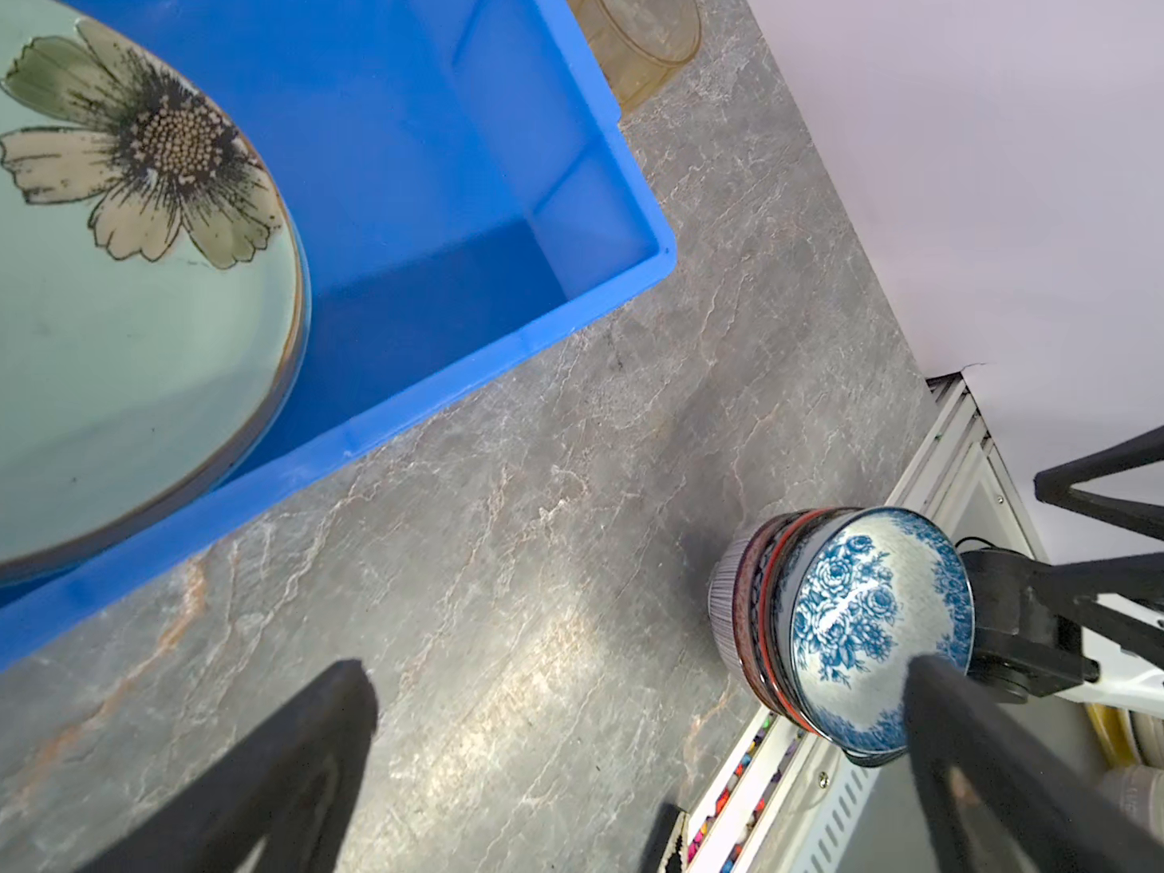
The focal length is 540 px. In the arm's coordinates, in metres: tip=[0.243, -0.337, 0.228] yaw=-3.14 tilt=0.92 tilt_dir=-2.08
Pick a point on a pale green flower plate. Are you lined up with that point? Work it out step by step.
Pale green flower plate: pixel (58, 289)
Going straight down, the gripper lands at: (385, 614)
Error right in the image ≈ -0.133 m
Error up in the image ≈ 0.112 m
Image right, in the arm's axes = (cos(yaw), sin(yaw)) = (cos(-3.14), sin(-3.14)) = (-1.000, -0.002)
Image up, in the arm's axes = (-sin(yaw), cos(yaw)) = (0.002, -1.000)
Move = error right × image right + error up × image up = -0.133 × (-1.000, -0.002) + 0.112 × (0.002, -1.000) = (0.133, -0.112) m
New position = tip + move = (0.243, -0.337) + (0.133, -0.112) = (0.376, -0.449) m
Distance to move = √(0.133² + (-0.112)²) = 0.174 m
Lined up (within 0.02 m)? 0.174 ≥ 0.02, so no
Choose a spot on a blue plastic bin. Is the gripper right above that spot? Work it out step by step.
Blue plastic bin: pixel (431, 393)
Going straight down, the gripper lands at: (385, 614)
Error right in the image ≈ -0.012 m, after correcting for the viewing angle (in raw pixels, the point is right of the landing spot)
Error up in the image ≈ 0.078 m
Image right, in the arm's axes = (cos(yaw), sin(yaw)) = (cos(-3.14), sin(-3.14)) = (-1.000, -0.002)
Image up, in the arm's axes = (-sin(yaw), cos(yaw)) = (0.002, -1.000)
Move = error right × image right + error up × image up = -0.012 × (-1.000, -0.002) + 0.078 × (0.002, -1.000) = (0.012, -0.078) m
New position = tip + move = (0.243, -0.337) + (0.012, -0.078) = (0.255, -0.415) m
Distance to move = √(0.012² + (-0.078)²) = 0.079 m
Lined up (within 0.02 m)? 0.079 ≥ 0.02, so no
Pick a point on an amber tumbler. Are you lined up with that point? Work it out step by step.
Amber tumbler: pixel (634, 7)
Going straight down, the gripper lands at: (385, 614)
Error right in the image ≈ 0.078 m
Error up in the image ≈ 0.309 m
Image right, in the arm's axes = (cos(yaw), sin(yaw)) = (cos(-3.14), sin(-3.14)) = (-1.000, -0.002)
Image up, in the arm's axes = (-sin(yaw), cos(yaw)) = (0.002, -1.000)
Move = error right × image right + error up × image up = 0.078 × (-1.000, -0.002) + 0.309 × (0.002, -1.000) = (-0.077, -0.309) m
New position = tip + move = (0.243, -0.337) + (-0.077, -0.309) = (0.166, -0.646) m
Distance to move = √((-0.077)² + (-0.309)²) = 0.318 m
Lined up (within 0.02 m)? 0.318 ≥ 0.02, so no
